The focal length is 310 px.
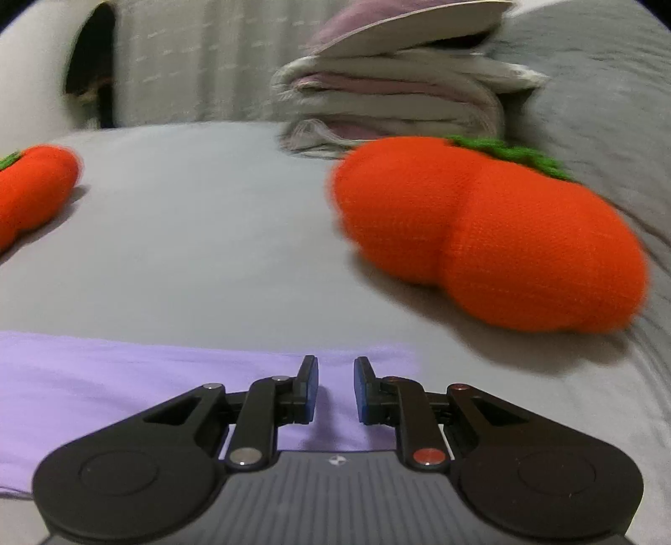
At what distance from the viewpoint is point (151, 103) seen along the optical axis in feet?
5.547

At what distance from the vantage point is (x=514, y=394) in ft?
0.623

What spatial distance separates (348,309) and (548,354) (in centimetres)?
18.0

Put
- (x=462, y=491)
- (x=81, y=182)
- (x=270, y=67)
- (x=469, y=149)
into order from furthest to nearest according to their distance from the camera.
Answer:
(x=270, y=67), (x=81, y=182), (x=469, y=149), (x=462, y=491)

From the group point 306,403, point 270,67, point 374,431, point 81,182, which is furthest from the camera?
point 270,67

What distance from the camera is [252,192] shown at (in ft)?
1.439

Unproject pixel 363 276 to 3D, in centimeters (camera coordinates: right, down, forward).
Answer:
(2.5, -1.1, 28.7)

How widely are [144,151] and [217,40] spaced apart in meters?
1.608

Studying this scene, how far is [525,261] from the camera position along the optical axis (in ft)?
0.580

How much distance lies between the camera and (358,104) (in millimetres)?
582

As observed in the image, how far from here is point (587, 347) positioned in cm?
22.2

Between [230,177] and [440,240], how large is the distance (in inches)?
15.89

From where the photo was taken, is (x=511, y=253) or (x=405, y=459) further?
(x=511, y=253)

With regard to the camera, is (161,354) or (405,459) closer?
(405,459)

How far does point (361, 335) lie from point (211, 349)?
0.107m

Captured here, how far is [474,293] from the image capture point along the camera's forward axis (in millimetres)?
204

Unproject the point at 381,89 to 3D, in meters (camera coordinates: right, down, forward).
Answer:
(0.095, -0.424, 0.564)

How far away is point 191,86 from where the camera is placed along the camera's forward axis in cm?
166.7

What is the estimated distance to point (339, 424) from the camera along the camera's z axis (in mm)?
165

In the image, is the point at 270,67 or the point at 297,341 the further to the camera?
the point at 270,67

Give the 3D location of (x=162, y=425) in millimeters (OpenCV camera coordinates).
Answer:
(-41, 32, 60)

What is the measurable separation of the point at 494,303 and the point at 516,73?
0.684 m

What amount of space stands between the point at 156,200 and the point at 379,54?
1.703ft
